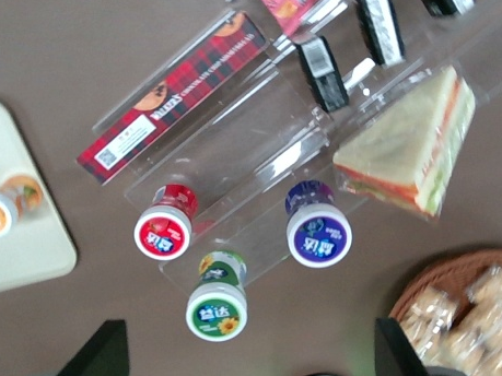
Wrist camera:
### To push the sandwich at x=408, y=147 toward the blue-lidded cup at x=317, y=232, which side of the sandwich at x=408, y=147 does my hand go on, left or right, from the camera's view?
Right

### Which side of the photo is the sandwich at x=408, y=147 not on, right or left?
Left

